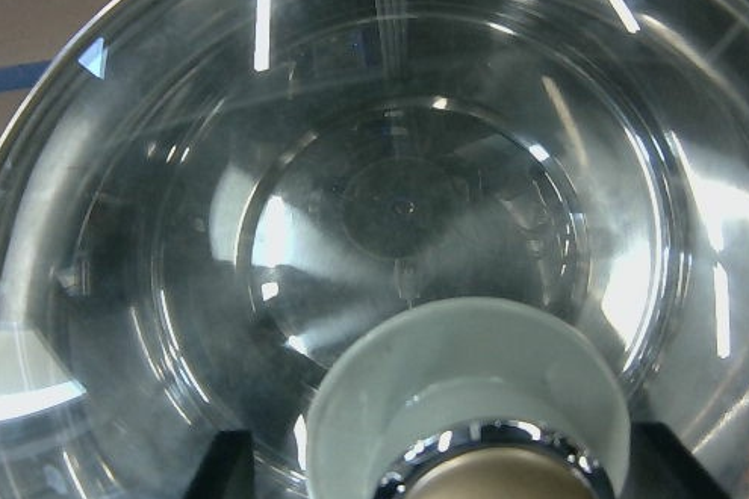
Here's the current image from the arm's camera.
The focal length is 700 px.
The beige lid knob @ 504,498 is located 0.044 meters from the end effector's fingertips.
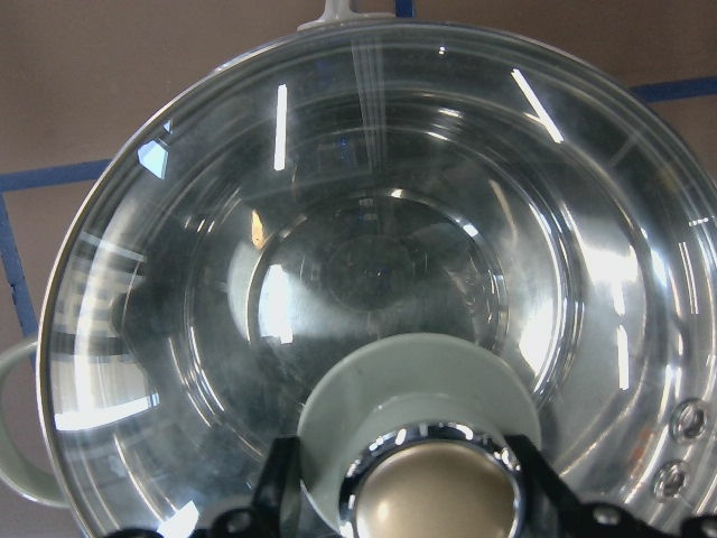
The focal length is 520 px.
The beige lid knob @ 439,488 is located 0.041 meters from the end effector's fingertips.
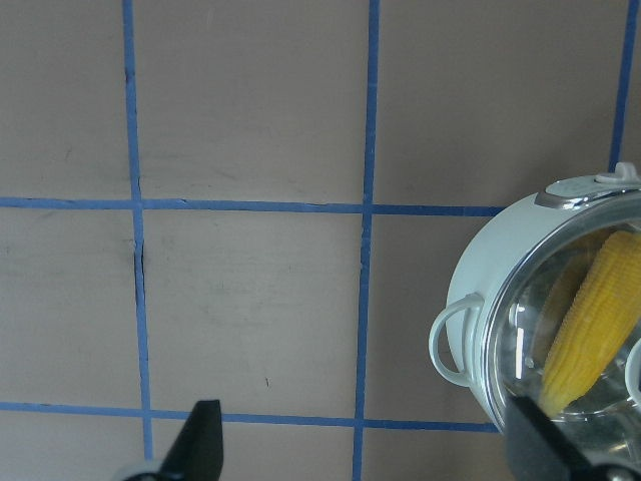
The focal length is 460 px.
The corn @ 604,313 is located 0.316 meters from the end effector's fingertips.
